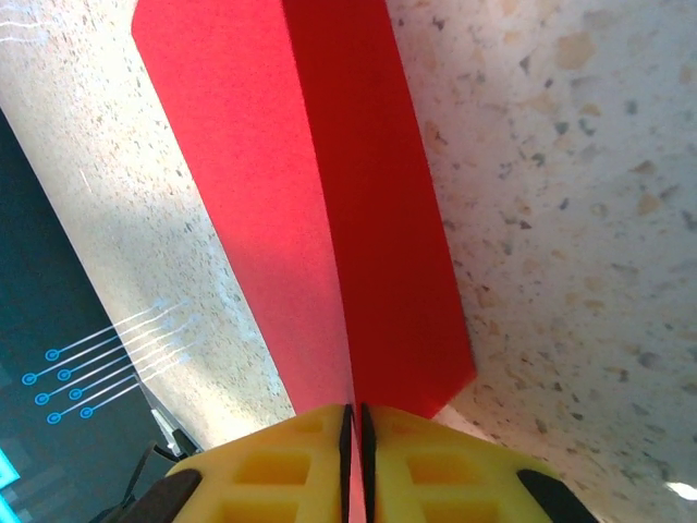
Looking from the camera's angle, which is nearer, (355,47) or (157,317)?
(355,47)

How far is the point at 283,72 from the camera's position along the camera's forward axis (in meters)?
0.079

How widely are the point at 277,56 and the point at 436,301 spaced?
54 millimetres

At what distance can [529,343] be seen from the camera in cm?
7.4

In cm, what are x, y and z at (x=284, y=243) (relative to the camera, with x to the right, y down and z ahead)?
(-1.7, -0.6, 10.9)

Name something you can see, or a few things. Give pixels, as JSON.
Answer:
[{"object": "red sheet", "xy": [327, 218]}]

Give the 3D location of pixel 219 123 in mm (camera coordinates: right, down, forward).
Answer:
(-34, -37, 109)

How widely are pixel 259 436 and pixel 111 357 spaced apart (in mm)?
727

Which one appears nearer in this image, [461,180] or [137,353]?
[461,180]

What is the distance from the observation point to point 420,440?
71mm

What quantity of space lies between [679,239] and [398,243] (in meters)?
0.039

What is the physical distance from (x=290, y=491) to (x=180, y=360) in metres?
0.309

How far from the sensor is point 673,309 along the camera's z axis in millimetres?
54

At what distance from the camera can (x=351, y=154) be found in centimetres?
6.9

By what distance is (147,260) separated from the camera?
0.274 m

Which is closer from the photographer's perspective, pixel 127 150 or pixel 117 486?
pixel 127 150

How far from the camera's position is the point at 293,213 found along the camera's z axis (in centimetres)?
9.8

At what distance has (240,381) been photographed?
8.98 inches
